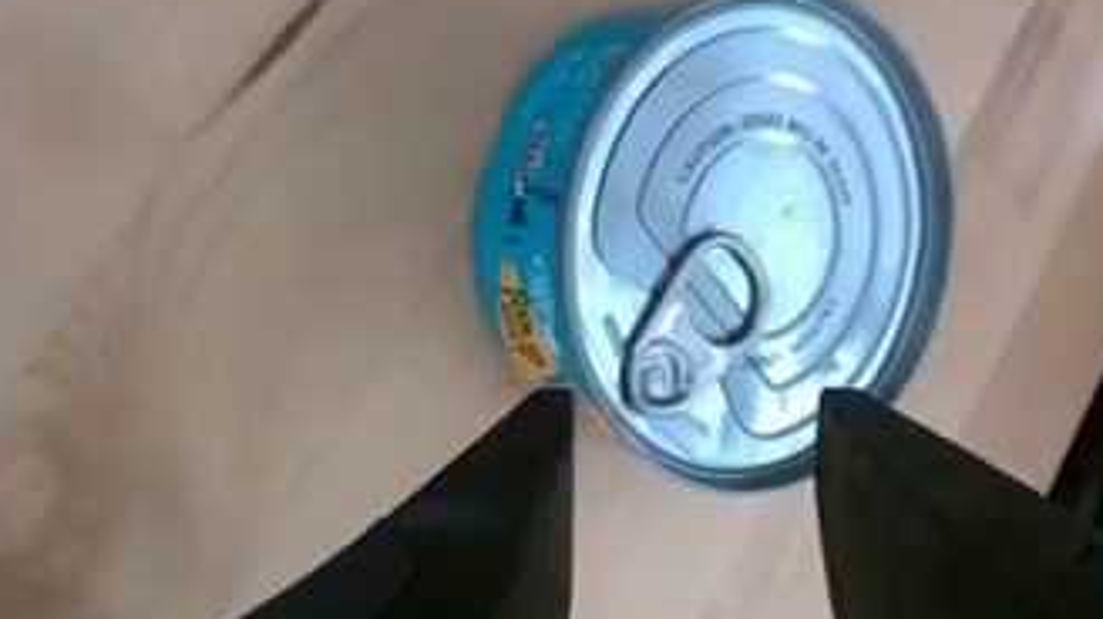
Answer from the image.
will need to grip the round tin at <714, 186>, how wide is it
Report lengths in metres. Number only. 0.087
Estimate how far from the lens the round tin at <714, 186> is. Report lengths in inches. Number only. 7.0
